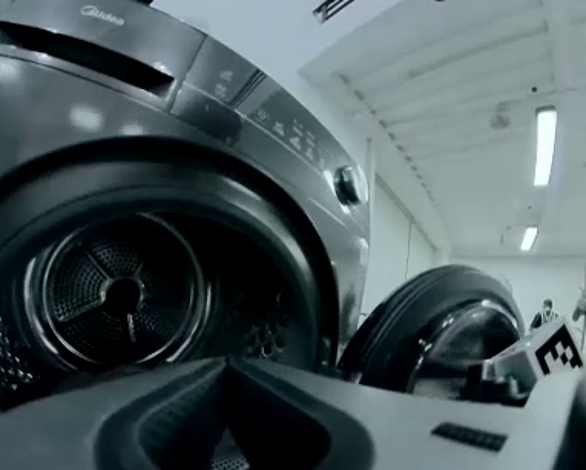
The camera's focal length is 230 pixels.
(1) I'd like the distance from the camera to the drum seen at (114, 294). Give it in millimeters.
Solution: I'd estimate 467 mm.
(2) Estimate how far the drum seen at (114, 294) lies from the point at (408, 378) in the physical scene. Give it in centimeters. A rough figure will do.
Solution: That's roughly 65 cm.
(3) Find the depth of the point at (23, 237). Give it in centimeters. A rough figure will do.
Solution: It's 9 cm away.
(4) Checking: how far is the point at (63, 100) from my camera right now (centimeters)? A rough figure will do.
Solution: Somewhere near 10 cm.
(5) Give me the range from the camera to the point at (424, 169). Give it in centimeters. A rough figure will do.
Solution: 316 cm, roughly.
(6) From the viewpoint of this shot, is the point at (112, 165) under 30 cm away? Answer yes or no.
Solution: Yes
